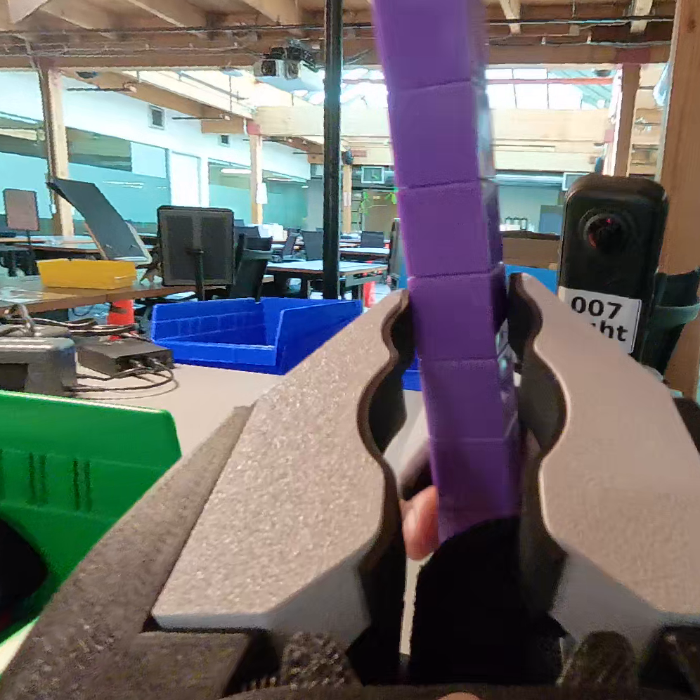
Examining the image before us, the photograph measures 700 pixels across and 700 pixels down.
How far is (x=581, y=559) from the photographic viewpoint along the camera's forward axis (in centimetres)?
6.4

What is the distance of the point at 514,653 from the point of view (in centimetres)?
11.5

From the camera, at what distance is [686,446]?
2.96 inches

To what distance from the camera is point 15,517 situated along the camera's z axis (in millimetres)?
306

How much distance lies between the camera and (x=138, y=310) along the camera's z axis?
383.2 centimetres

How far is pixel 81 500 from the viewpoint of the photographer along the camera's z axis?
0.29 m

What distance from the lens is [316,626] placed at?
0.226 ft
